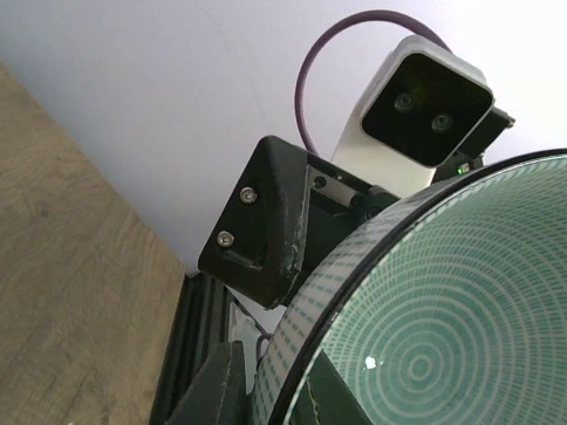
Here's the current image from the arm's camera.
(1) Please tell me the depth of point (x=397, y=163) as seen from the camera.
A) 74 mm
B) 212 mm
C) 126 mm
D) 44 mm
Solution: B
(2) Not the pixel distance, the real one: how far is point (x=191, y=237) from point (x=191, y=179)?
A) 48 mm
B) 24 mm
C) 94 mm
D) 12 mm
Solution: C
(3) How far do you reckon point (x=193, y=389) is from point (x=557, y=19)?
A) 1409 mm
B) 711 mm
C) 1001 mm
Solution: B
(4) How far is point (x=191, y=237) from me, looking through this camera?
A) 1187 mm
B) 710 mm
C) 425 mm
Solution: B
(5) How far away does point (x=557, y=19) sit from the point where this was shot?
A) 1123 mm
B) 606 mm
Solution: B
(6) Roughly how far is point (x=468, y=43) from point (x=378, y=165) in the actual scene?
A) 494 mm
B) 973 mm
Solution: A
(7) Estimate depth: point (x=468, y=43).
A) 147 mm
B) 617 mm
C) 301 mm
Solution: B
